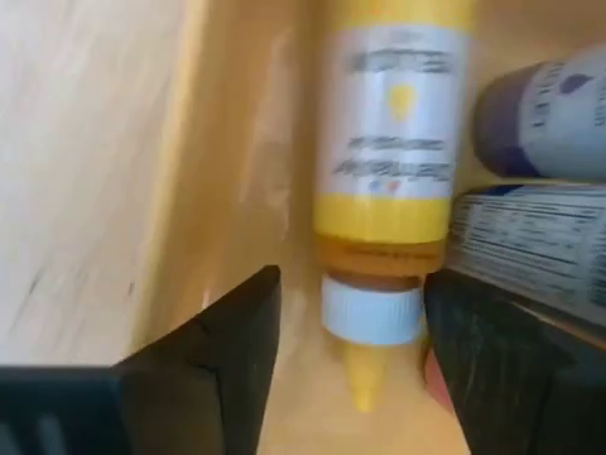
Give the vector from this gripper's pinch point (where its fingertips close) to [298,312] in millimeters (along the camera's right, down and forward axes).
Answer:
(-14, 7, 14)

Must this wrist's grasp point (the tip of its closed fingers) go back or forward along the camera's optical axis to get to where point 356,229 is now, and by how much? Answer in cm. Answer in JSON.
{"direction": "back", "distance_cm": 2.0}

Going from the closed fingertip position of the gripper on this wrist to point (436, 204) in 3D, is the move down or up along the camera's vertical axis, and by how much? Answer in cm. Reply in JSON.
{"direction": "up", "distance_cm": 2.3}

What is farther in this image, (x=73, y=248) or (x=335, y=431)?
(x=335, y=431)

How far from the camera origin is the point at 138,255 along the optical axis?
0.113 m

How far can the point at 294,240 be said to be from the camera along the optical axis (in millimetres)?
120

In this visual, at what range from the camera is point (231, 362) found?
2.66 inches

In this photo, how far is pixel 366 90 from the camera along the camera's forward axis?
0.085m

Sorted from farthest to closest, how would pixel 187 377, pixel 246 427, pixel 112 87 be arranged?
pixel 112 87 > pixel 246 427 > pixel 187 377

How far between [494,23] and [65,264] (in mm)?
142

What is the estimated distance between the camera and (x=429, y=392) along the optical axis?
12.8 cm

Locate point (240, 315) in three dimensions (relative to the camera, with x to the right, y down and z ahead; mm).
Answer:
(-12, 16, 76)

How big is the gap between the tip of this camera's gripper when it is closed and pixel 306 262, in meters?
0.019

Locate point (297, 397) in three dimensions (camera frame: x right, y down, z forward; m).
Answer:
(-0.002, 0.053, 0.127)

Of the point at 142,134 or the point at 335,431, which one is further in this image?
the point at 335,431

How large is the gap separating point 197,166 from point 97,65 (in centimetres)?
3.6

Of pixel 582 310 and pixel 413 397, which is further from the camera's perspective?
pixel 413 397

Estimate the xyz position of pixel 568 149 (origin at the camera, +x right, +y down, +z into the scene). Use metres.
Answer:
(0.058, -0.017, 0.087)

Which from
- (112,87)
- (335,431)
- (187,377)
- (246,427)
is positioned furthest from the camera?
(335,431)

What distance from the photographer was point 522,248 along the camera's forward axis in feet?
0.291

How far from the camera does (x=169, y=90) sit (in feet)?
0.359

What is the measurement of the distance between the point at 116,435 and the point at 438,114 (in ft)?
0.258

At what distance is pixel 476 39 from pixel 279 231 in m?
0.083

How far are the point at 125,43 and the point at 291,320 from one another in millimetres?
88

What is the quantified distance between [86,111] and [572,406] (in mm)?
119

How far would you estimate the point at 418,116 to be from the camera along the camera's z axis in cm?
8.4

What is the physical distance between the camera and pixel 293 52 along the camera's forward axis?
0.112 meters
